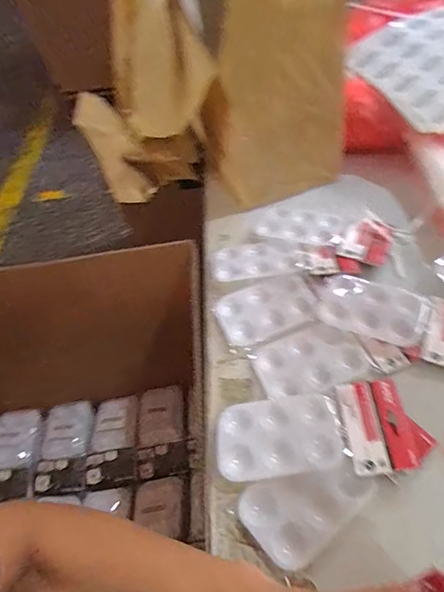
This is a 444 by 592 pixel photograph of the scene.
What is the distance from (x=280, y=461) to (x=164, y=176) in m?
0.559

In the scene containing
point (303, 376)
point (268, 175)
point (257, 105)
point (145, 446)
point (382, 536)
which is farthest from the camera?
point (145, 446)

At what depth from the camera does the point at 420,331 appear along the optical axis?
1.606ft

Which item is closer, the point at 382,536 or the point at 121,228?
the point at 382,536

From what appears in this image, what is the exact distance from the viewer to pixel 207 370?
20.90 inches

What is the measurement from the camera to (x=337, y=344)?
498mm

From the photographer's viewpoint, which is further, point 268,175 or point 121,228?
point 121,228

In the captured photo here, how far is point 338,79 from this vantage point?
1.943ft

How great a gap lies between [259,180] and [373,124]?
202 millimetres

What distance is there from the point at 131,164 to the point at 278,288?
364 millimetres

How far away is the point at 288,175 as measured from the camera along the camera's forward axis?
2.294 ft

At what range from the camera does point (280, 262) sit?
589 millimetres

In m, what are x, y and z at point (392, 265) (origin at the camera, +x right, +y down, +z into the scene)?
(0.234, -0.041, 0.574)

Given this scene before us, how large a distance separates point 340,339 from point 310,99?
1.106 ft

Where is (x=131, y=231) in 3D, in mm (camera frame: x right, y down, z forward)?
(-181, -130, 943)

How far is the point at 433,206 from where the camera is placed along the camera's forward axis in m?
0.589

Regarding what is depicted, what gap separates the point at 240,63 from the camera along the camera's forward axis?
0.543 m

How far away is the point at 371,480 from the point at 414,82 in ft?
1.938

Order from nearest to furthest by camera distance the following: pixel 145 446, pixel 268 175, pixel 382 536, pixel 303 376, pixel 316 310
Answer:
pixel 382 536
pixel 303 376
pixel 316 310
pixel 268 175
pixel 145 446

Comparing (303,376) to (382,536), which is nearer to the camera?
(382,536)

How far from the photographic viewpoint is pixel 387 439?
0.411 m

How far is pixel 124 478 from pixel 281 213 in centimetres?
59.7

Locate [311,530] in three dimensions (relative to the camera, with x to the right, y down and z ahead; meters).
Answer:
(0.082, 0.216, 0.380)
